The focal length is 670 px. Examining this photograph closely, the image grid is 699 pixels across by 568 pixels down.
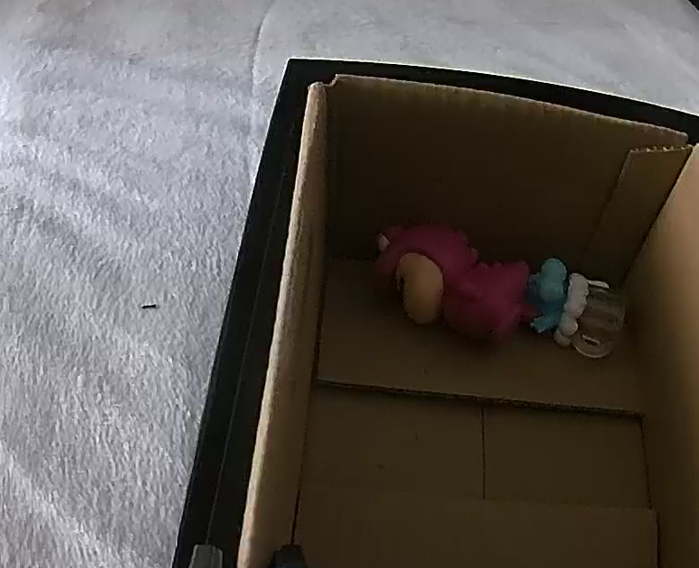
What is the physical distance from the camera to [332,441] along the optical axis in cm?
21.9

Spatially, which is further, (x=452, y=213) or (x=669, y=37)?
(x=669, y=37)

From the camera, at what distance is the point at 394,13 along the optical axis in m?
0.45

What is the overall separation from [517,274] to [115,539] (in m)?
0.17

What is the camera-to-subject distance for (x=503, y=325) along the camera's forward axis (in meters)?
0.23

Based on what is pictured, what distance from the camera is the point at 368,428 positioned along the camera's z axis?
22.2 centimetres

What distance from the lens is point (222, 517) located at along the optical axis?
0.20 m

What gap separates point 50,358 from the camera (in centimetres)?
24.6

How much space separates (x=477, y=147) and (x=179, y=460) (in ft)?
0.49

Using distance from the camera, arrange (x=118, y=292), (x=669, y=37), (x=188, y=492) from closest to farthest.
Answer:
(x=188, y=492), (x=118, y=292), (x=669, y=37)

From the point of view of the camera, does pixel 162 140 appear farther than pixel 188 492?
Yes

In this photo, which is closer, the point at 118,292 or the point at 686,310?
the point at 686,310

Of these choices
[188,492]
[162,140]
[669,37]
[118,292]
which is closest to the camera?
[188,492]

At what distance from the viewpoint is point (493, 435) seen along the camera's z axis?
222 mm

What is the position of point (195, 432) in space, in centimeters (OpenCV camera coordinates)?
(-5.4, 5.2, 22.8)

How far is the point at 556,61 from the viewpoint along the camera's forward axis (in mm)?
420

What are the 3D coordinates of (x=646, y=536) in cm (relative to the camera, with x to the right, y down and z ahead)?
(10.3, 7.9, 19.8)

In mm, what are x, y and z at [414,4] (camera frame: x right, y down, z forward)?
(53, -207, 463)

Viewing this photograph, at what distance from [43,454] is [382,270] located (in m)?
0.14

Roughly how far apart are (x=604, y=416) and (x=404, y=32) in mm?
304

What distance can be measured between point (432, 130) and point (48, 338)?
0.17 meters

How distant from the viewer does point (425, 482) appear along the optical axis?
0.21 m

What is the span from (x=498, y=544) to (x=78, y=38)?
42.0cm
